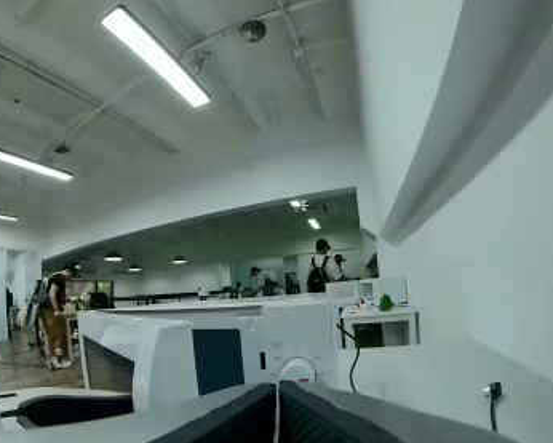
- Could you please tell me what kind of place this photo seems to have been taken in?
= A large indoor workspace
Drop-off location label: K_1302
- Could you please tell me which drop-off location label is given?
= K_1302
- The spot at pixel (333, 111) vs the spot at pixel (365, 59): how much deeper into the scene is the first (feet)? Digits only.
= 4.5
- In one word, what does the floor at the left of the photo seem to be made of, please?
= Wood
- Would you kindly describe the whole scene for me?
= A white appliance with a round dial and a dark door sits just beyond the dark gripper jaws at the bottom of the view. Behind it is a big room with white walls, exposed ceiling pipes and bright strip lights. Several people are standing in the background, one on the left and others further back near the middle.
